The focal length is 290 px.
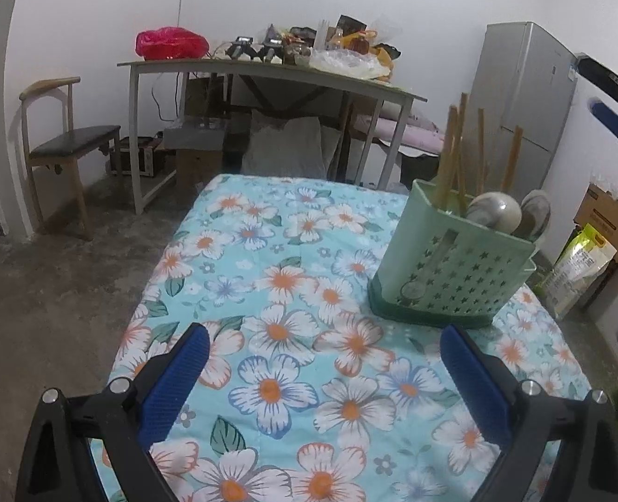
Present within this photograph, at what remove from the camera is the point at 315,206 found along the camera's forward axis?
434mm

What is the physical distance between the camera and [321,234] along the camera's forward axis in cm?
37.9

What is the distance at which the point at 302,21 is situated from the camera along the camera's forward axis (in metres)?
1.600

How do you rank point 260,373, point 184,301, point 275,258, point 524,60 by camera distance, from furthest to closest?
point 524,60, point 275,258, point 184,301, point 260,373

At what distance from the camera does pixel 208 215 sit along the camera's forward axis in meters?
0.395

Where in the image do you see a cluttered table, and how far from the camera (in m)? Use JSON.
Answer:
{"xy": [274, 71], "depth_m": 0.842}

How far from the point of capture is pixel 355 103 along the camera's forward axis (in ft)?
5.678

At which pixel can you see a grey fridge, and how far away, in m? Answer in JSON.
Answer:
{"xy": [526, 98], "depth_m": 1.298}

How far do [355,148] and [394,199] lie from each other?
136.0cm

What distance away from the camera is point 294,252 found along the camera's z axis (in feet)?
1.139

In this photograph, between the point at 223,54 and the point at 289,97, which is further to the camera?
the point at 289,97

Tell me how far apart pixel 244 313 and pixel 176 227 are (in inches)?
42.72

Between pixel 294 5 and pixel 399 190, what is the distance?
1.597m

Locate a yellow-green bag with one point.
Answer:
[587,266]

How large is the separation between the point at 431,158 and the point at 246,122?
1337mm

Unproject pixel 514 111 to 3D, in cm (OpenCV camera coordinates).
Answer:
(135.5, -93.5, 137.2)

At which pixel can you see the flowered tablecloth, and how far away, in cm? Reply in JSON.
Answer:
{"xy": [274, 288], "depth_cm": 29.0}

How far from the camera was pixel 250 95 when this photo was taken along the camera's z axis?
1785mm

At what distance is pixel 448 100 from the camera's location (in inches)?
73.86

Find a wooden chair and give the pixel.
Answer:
(65, 140)

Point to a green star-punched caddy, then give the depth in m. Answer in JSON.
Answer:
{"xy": [452, 271], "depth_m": 0.252}

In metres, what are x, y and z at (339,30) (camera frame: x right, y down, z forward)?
(0.120, -0.945, 0.957)
